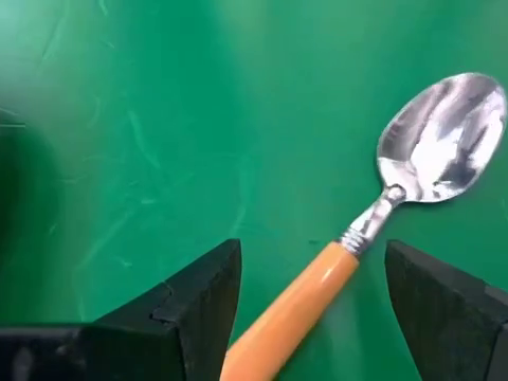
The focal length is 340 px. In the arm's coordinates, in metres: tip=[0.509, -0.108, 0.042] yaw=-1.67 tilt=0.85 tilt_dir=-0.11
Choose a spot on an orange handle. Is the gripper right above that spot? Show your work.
Orange handle: at (295, 307)
Where the gripper would land: (311, 265)
Gap right in the image ≈ -0.006 m
Gap up in the image ≈ -0.014 m
Image right, in the arm's axes = (cos(yaw), sin(yaw)) = (cos(-1.67), sin(-1.67)) = (-0.099, -0.995)
Image up, in the arm's axes = (-sin(yaw), cos(yaw)) = (0.995, -0.099)
Move = gap right × image right + gap up × image up = -0.006 × (-0.099, -0.995) + (-0.014) × (0.995, -0.099) = (-0.013, 0.007) m
New position = tip + move = (0.509, -0.108) + (-0.013, 0.007) = (0.496, -0.101) m
Length of the move = √((-0.013)² + 0.007²) = 0.015 m
Lined up (within 0.02 m)? 0.015 < 0.02, so yes
